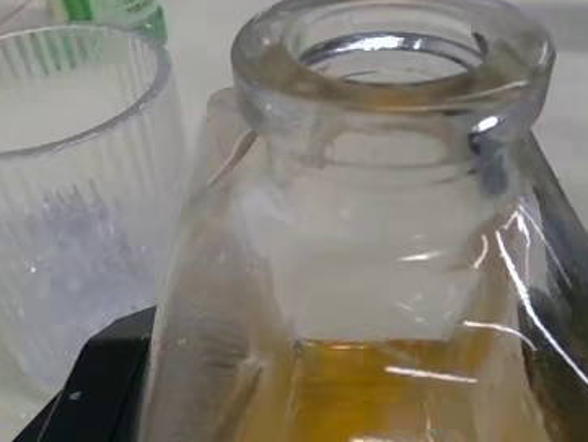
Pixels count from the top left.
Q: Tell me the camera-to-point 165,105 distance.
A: roughly 159 mm
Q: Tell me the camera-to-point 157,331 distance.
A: roughly 69 mm
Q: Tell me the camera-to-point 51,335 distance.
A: roughly 173 mm
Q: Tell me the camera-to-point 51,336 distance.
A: roughly 174 mm
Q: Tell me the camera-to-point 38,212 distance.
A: roughly 147 mm
